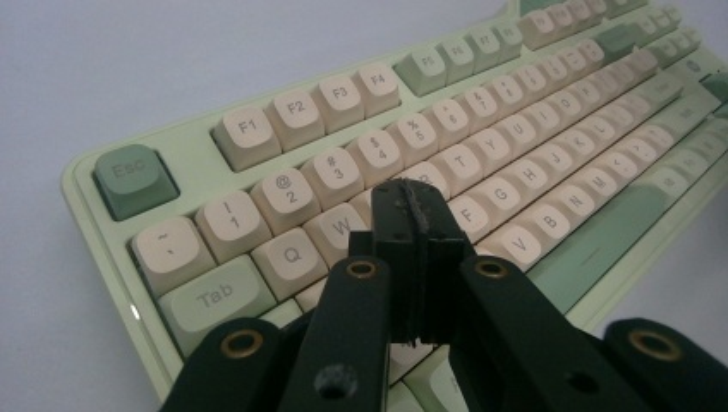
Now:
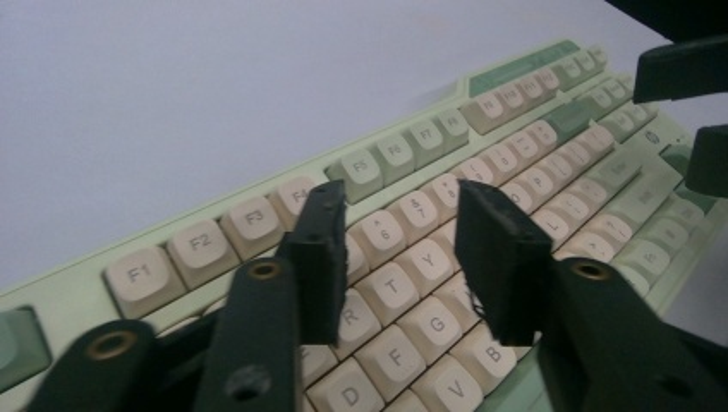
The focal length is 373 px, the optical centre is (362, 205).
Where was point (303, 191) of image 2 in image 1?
[379, 76]
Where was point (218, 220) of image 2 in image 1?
[310, 93]
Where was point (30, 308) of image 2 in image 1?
[156, 151]
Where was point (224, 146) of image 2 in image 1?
[287, 54]
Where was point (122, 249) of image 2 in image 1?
[224, 113]
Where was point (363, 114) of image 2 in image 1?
[413, 35]
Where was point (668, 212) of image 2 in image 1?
[708, 127]
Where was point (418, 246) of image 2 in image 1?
[481, 132]
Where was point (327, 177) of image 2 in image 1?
[395, 72]
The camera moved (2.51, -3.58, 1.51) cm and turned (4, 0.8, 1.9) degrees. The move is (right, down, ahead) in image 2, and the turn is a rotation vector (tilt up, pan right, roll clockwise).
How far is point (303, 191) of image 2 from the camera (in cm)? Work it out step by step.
Same point in image 1: (379, 76)
Lens distortion: small
Corrected for the turn = (379, 76) rotated by (-4, -0.8, -1.9) degrees = (370, 104)
Disparity in y = 104 - 191 = -87 px
Pixels from centre = 104 - 205 = -101 px
Depth = (focal length * move down - pixels from centre * move ahead) / disparity = (373 * (-3.58) - (-101) * 1.51) / (-87) = (-1335.34 - (-152.51)) / (-87) = -1182.83 / (-87) = 13.6 cm
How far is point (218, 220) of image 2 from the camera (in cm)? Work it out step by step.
Same point in image 1: (310, 93)
Lens distortion: small
Corrected for the turn = (310, 93) rotated by (-4, -0.8, -1.9) degrees = (302, 122)
Disparity in y = 122 - 220 = -98 px
Pixels from centre = 122 - 205 = -83 px
Depth = (focal length * move down - pixels from centre * move ahead) / disparity = (373 * (-3.58) - (-83) * 1.51) / (-98) = (-1335.34 - (-125.33)) / (-98) = -1210.01 / (-98) = 12.3 cm
